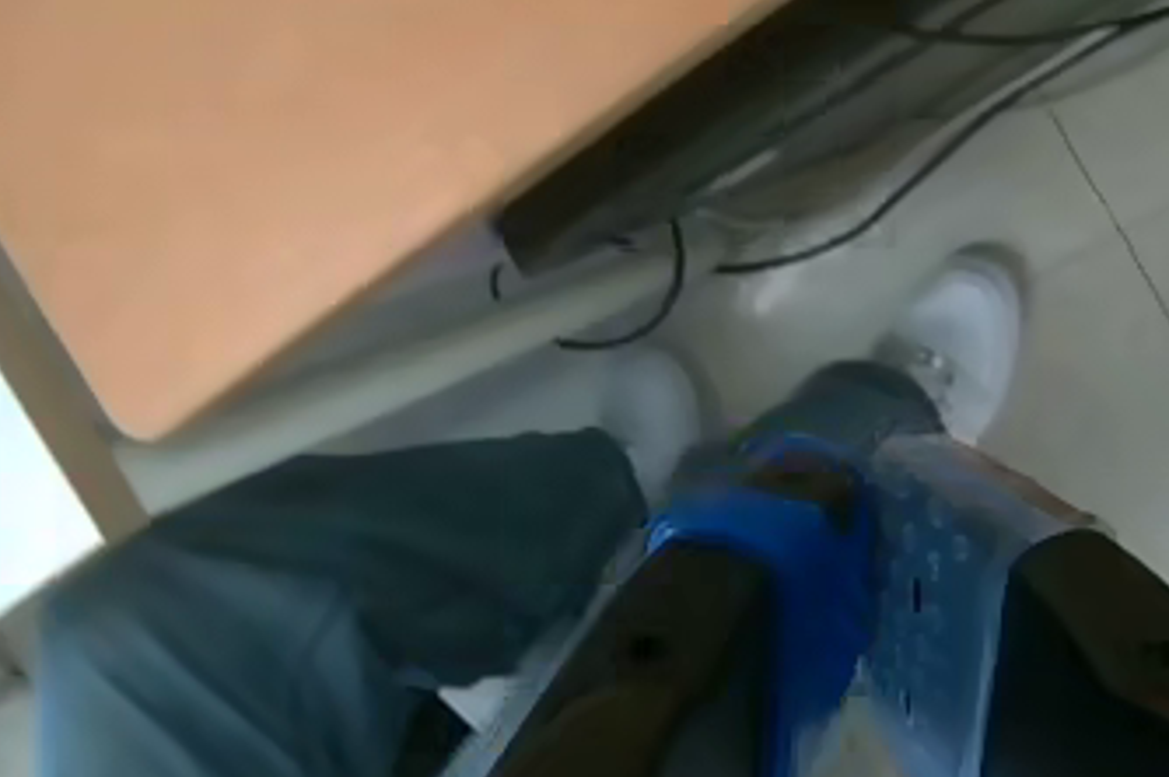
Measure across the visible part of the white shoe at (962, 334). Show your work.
True size ≈ 10.3 cm
Opposite edges: (921, 293), (1010, 382)
Size in pixels = √((1010 − 921)² + (382 − 293)²) = 126 px
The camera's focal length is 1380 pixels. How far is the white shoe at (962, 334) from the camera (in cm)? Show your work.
Depth = focal length × true size / size in pixels = 1380 × 10.3 / 126 = 112.8 cm
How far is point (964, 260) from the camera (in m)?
1.12
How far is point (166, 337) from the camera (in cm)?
52.7
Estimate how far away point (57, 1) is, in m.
0.50
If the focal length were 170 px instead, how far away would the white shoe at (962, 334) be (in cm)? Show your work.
Depth = focal length × true size / size in pixels = 170 × 10.3 / 126 = 13.9 cm
